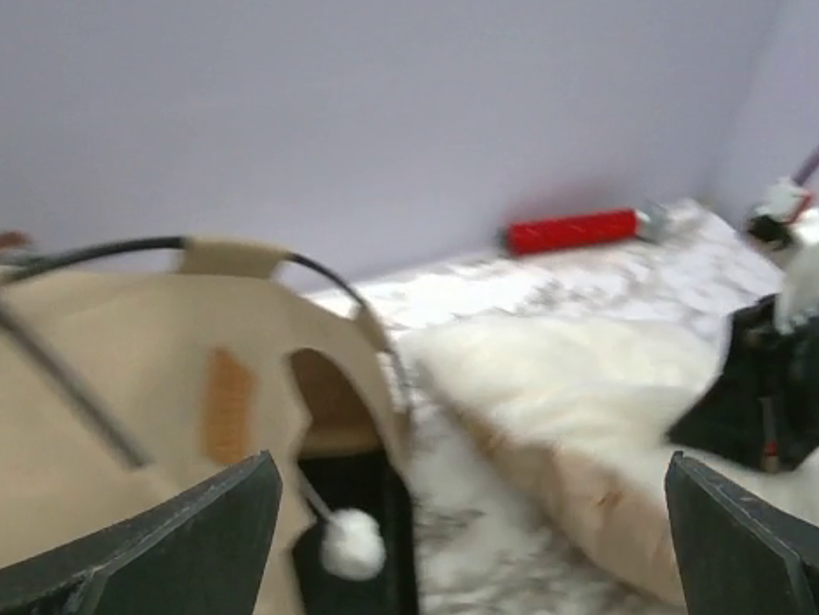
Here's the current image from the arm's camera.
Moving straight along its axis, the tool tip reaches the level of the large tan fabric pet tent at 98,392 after 8.4 centimetres.
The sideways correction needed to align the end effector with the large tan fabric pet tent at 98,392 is 14.8 centimetres to the left.
